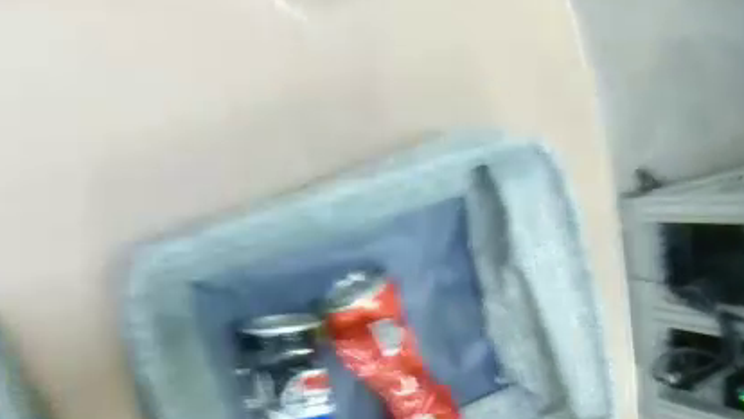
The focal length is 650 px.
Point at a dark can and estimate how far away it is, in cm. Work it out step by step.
Pixel: (284, 380)
Edges: (245, 410), (333, 400)
Apparent size = sqrt((333 - 245)^2 + (410 - 400)^2) = 89 px
Actual size: about 5.8 cm
Depth = focal length * actual size / apparent size = 650 * 5.8 / 89 = 42.4 cm
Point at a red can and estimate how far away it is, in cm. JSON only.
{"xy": [376, 344], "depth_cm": 40.6}
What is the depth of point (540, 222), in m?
0.403
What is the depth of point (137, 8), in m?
0.371
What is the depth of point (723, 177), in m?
1.569
